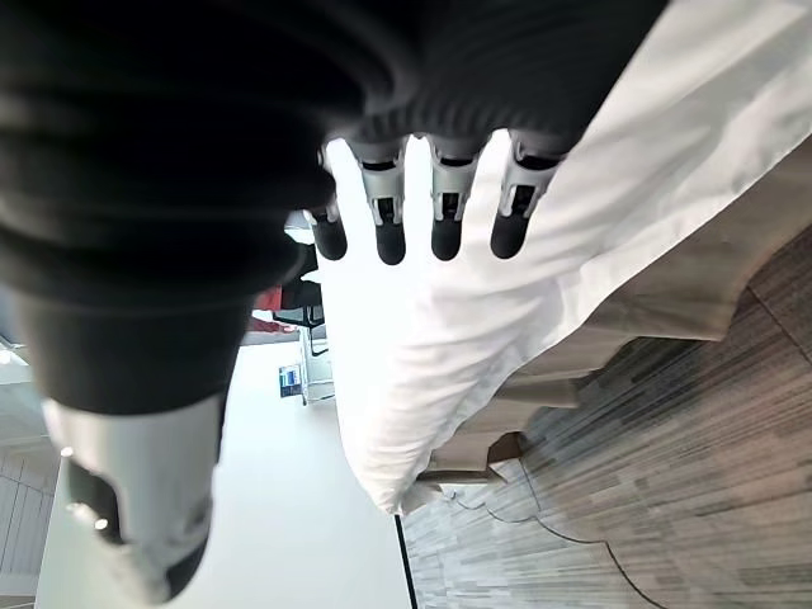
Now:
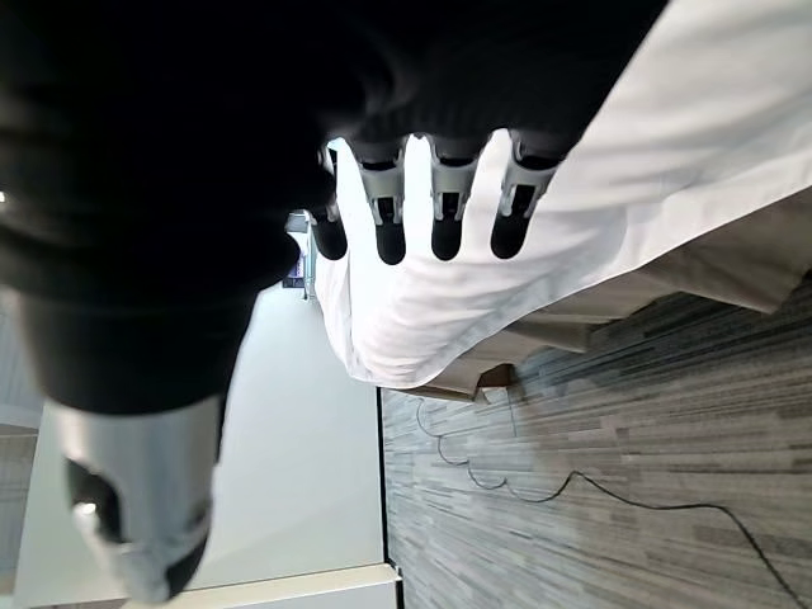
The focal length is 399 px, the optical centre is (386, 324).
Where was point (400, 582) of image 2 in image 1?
out of view
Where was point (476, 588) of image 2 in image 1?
out of view
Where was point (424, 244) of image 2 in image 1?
[401, 332]
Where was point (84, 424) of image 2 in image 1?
on the gripper
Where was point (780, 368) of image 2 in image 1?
[762, 389]
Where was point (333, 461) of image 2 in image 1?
[355, 579]
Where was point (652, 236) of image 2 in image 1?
[582, 295]
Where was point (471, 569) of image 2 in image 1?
out of view
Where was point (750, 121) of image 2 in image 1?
[619, 201]
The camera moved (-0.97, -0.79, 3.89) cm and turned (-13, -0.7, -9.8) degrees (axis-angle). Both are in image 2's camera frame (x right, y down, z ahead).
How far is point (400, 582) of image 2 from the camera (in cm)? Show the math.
In image 1: out of view, so can't triangulate
Depth by eye ~ 226.3 cm
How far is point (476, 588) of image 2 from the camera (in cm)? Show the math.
In image 1: out of view, so can't triangulate
Depth by eye ~ 148.8 cm
